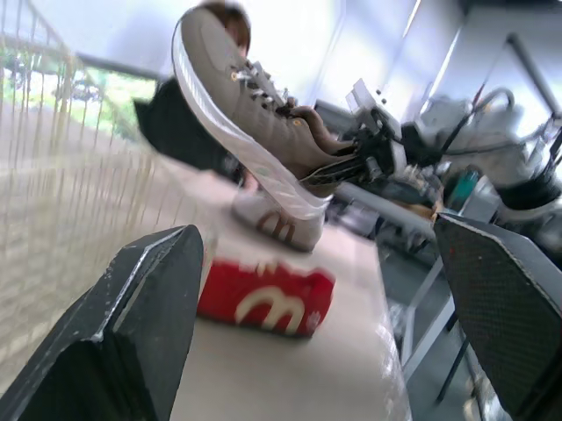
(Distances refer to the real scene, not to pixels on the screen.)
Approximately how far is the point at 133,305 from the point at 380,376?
32.3 centimetres

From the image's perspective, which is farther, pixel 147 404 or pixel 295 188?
pixel 295 188

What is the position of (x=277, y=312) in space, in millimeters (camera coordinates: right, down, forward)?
(-6, 94, 318)

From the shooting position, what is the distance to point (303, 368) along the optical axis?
11.77 inches

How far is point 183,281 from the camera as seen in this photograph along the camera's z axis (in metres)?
0.082

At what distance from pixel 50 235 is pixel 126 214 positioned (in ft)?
0.203

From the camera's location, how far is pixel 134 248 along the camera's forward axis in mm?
74

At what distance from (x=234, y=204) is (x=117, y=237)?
12.41 inches

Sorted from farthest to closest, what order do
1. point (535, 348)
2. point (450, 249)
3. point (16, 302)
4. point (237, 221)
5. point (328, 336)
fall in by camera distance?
point (237, 221) → point (328, 336) → point (16, 302) → point (450, 249) → point (535, 348)

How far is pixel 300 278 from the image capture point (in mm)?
329

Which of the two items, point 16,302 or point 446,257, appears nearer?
point 446,257

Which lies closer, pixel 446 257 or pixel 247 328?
pixel 446 257

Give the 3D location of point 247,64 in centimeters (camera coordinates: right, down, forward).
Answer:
(-3.9, -15.4, 36.5)

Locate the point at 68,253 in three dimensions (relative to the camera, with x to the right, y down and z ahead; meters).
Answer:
(-0.163, 0.033, 0.261)

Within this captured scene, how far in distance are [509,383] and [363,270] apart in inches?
18.92

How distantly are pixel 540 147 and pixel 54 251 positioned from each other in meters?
0.467

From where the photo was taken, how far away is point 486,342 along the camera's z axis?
0.077 m

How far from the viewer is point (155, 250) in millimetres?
74

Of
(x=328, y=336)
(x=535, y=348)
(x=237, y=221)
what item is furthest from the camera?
(x=237, y=221)

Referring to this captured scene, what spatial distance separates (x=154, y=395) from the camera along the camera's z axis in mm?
64

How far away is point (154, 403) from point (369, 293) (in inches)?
17.15

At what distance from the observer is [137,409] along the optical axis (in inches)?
2.43

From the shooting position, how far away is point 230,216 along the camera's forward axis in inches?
21.50
